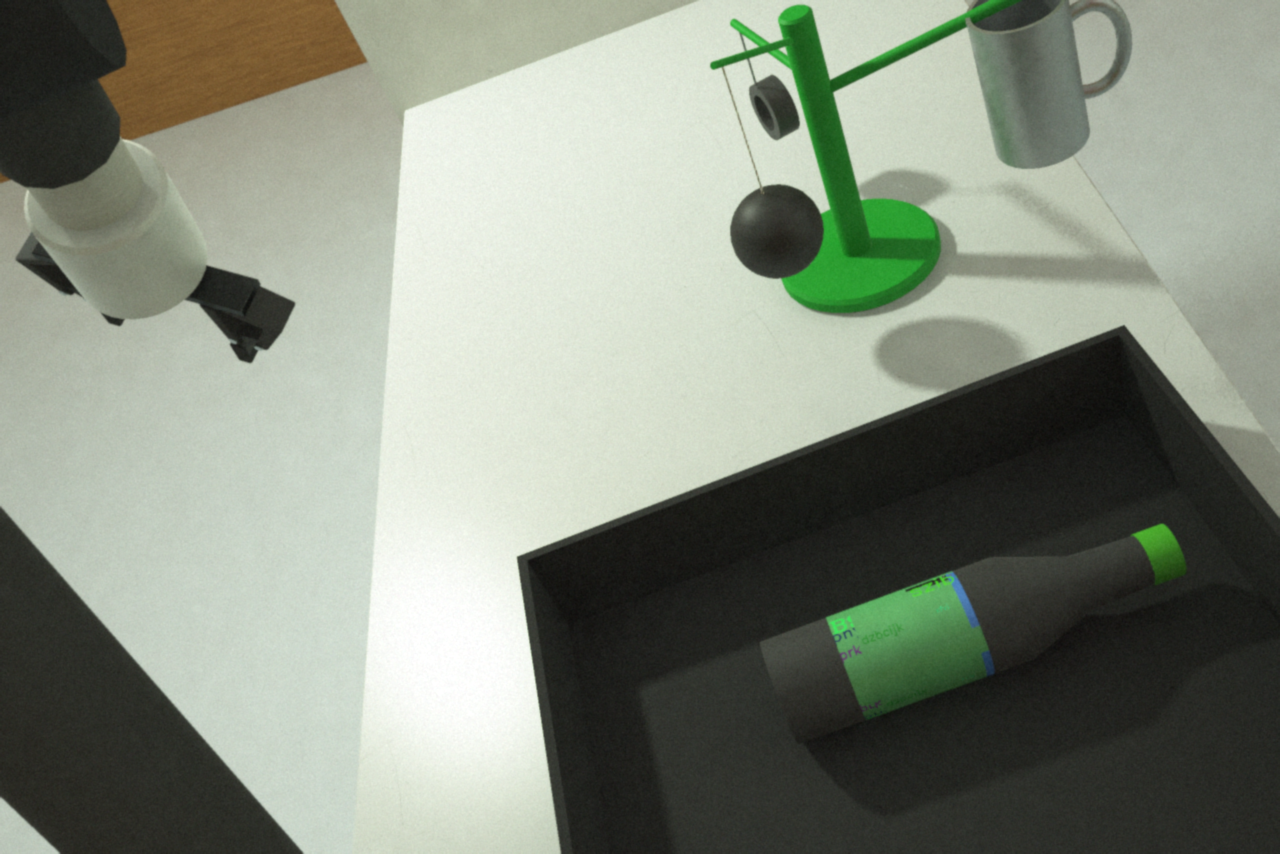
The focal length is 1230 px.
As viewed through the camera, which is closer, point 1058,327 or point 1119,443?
point 1119,443

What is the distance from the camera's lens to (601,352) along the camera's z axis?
1.015 meters

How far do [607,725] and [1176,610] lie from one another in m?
0.337

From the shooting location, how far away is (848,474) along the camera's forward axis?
0.779 m

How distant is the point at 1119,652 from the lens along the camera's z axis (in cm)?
68.1

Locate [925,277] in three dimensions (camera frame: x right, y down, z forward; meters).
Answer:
(0.218, -0.114, 0.941)

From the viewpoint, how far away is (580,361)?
1016 mm

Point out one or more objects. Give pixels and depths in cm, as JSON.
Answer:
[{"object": "ball", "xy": [777, 231], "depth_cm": 84.8}]

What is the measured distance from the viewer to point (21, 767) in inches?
14.60

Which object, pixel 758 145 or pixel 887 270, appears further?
pixel 758 145

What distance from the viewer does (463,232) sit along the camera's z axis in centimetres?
121.3

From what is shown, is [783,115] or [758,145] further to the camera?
[758,145]

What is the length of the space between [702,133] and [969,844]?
757mm

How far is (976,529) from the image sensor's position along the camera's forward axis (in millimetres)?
768

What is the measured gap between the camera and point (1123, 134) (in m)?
2.300

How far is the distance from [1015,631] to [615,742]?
248 mm

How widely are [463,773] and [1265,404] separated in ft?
4.771

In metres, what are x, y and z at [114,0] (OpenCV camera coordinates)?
(-1.502, -1.219, 3.525)
